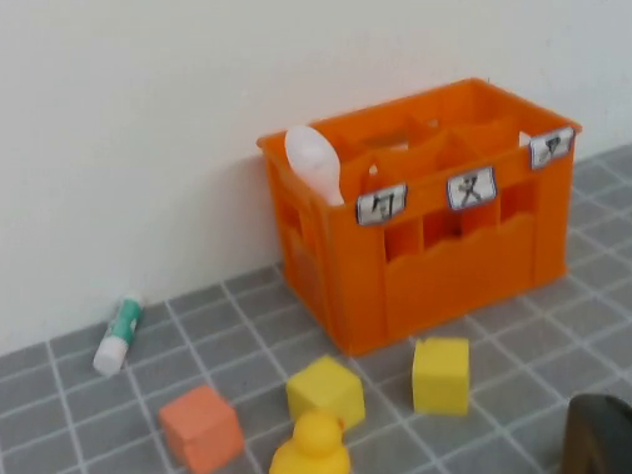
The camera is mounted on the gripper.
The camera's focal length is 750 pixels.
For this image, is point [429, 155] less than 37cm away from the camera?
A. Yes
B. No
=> B.
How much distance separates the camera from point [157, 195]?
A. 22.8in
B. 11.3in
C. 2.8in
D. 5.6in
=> A.
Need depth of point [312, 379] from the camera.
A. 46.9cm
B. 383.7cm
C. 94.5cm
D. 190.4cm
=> A.
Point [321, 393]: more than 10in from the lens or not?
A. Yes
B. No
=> A.
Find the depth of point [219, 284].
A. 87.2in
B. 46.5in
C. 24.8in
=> C.
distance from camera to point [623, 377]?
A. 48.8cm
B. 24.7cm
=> A.
